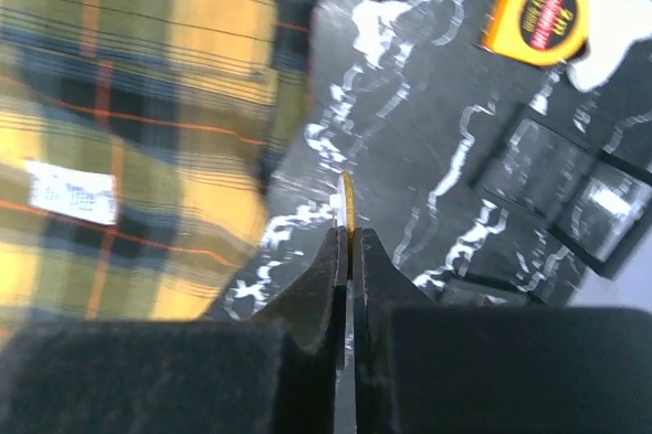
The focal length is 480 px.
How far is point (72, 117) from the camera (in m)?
0.261
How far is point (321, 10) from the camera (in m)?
0.287
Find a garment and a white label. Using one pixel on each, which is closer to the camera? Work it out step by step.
Garment: at (98, 22), depth ~ 24.0 cm
White label: at (70, 191), depth ~ 28.9 cm
Depths: 24.0 < 28.9
Closer: garment
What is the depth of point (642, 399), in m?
0.030
